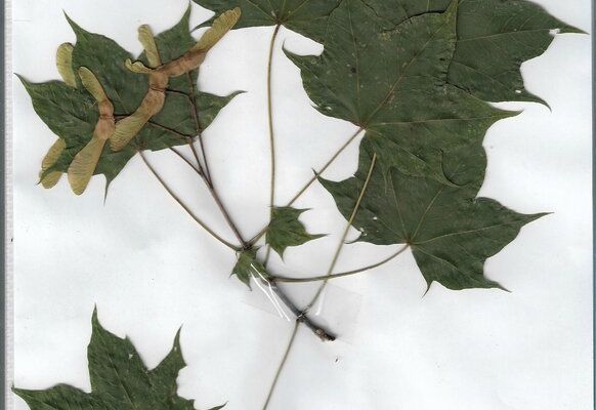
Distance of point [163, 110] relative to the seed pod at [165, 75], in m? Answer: about 0.019 meters
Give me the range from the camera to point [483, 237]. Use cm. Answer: about 43.1 centimeters
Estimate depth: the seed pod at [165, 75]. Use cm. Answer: about 43.5 centimeters
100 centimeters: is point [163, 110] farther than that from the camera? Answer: no
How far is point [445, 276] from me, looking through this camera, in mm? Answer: about 438 millimeters
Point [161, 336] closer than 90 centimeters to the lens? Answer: yes
